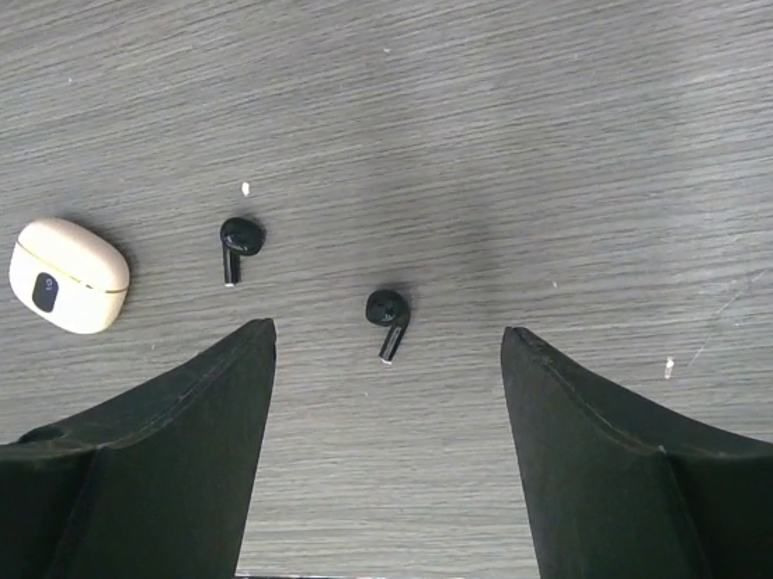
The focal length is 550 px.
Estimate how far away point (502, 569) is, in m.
0.241
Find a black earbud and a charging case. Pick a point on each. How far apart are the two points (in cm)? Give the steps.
Black earbud: pixel (386, 306), depth ≈ 21.9 cm
Charging case: pixel (68, 274), depth ≈ 23.3 cm
Offset across the image ≈ 13.7 cm
Depth offset = 23.3 - 21.9 = 1.4 cm
Distance = √(offset across the image² + depth offset²) = √(13.7² + 1.4²) = 13.8 cm
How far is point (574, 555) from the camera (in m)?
0.092
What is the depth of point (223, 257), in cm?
23.6
